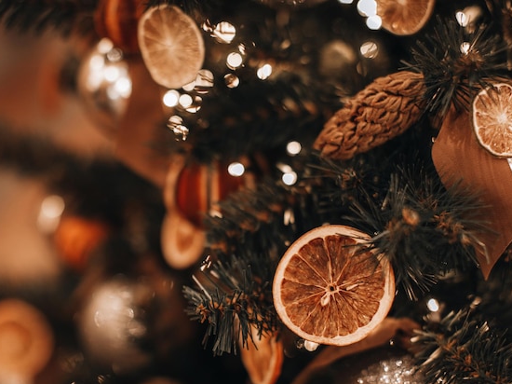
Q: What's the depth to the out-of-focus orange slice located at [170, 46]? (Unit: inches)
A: Approx. 21.9 inches
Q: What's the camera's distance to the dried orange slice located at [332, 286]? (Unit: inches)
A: Approx. 18.6 inches
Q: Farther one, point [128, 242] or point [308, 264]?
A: Point [128, 242]
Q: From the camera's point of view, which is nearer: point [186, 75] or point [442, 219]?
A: Point [442, 219]
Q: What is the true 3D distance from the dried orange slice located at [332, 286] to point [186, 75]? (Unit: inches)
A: Approx. 7.1 inches
